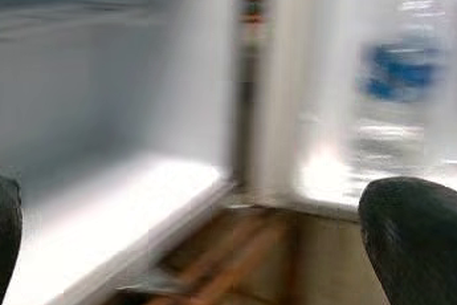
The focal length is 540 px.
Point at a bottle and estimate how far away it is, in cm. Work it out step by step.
Position in the image: (403, 68)
Endpoints: (363, 68), (437, 80)
Span in pixels = √((437 - 363)² + (80 - 68)²) = 75 px
Actual span ≈ 6.1 cm
Depth = focal length · actual span / span in pixels = 540 · 6.1 / 75 = 43.9 cm
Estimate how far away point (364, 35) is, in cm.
50.5
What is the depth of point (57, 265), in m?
0.446
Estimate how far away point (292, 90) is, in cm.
53.1
